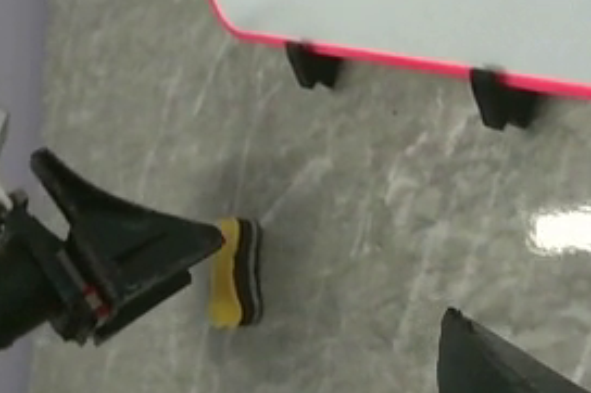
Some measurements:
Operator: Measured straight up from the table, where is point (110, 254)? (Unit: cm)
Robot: It's 12.2cm up.
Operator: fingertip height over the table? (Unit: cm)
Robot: I'd estimate 26.0cm.
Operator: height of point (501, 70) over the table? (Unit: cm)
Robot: Its height is 3.0cm.
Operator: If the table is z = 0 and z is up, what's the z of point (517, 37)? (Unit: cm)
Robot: It's 4.1cm up.
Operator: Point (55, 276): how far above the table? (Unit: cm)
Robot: It's 14.3cm up.
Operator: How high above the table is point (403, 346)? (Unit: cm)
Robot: It's 0.0cm up.
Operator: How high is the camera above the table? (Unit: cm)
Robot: It's 34.3cm up.
